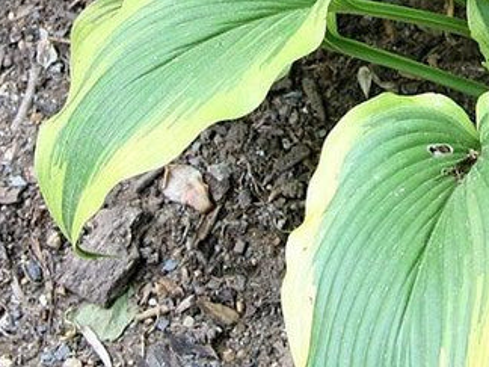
What's the biggest dimension of the small stone seen at [109, 266]?
(A) 14 centimeters
(B) 6 centimeters
(C) 9 centimeters

(B)

